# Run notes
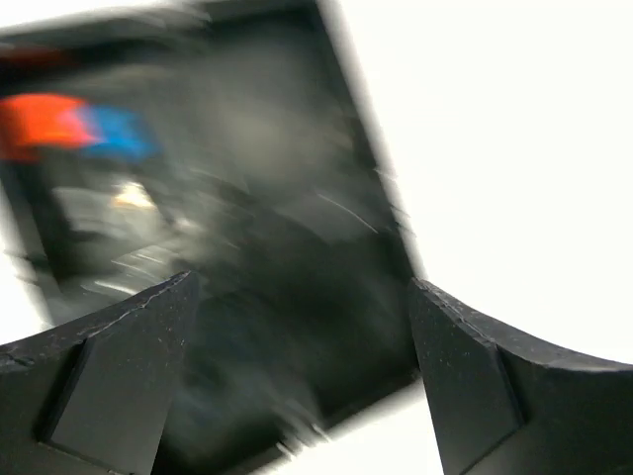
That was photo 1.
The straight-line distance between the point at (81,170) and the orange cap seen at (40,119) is 4.4 centimeters.
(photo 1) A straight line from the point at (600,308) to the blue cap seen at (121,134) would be 49.3 centimeters long.
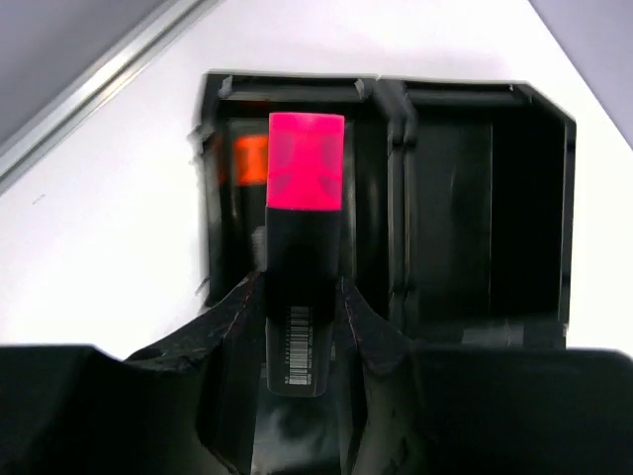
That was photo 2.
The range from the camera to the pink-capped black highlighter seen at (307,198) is 12.4 centimeters.
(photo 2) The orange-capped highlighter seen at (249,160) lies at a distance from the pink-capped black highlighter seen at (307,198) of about 16.4 centimeters.
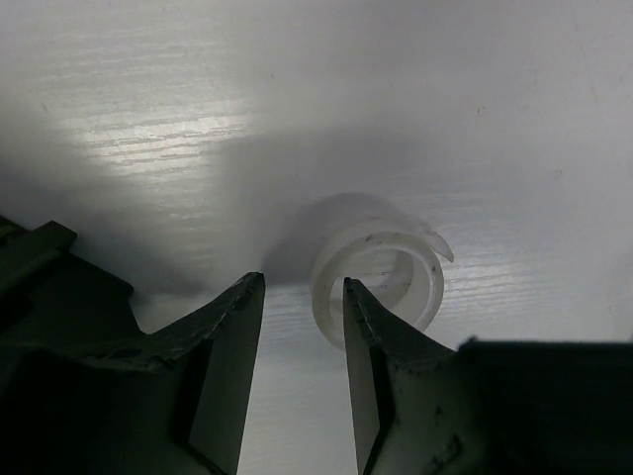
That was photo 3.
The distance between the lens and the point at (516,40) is 13.7 centimeters.
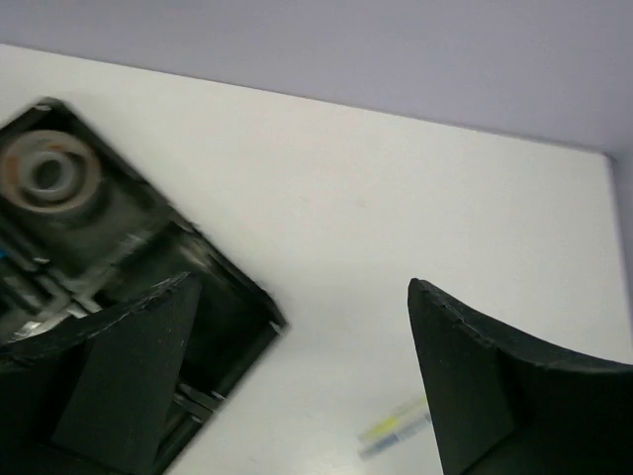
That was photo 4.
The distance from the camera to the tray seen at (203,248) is 38.5 centimeters.
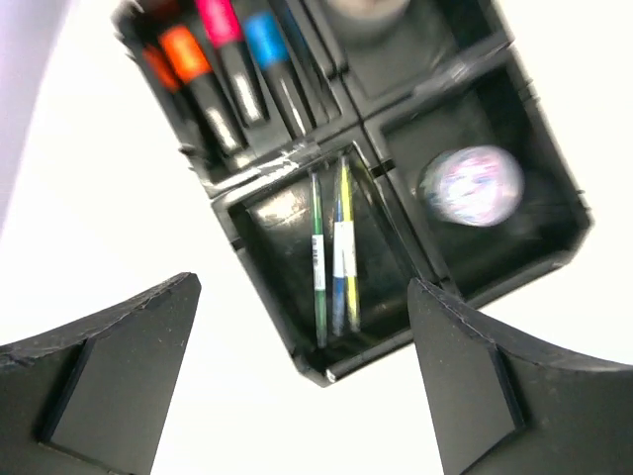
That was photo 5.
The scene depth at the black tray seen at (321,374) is 30.9 centimeters.
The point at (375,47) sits 33.9 centimeters from the camera.
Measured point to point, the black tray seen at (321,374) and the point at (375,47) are 28.1 centimeters apart.
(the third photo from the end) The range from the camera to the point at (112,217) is 14.4 centimeters.
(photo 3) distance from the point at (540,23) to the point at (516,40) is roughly 1.0 centimeters
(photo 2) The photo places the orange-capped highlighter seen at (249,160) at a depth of 27.6 centimeters.
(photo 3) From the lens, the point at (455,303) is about 17.0 centimeters away.
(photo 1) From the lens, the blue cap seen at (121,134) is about 28.8 centimeters away.
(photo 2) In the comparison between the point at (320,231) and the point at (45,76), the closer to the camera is the point at (320,231).
